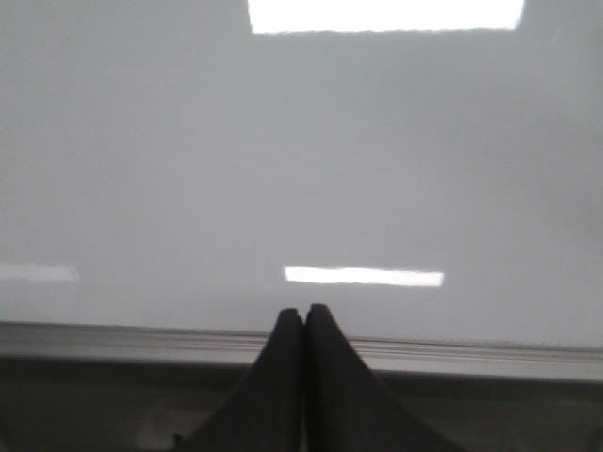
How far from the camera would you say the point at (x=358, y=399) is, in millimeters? Depth: 74 mm.
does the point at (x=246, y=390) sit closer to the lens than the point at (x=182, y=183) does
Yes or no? yes
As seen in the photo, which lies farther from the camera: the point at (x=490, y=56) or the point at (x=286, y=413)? The point at (x=490, y=56), I'd say.
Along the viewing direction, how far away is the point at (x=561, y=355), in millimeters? Approximately 251 mm.
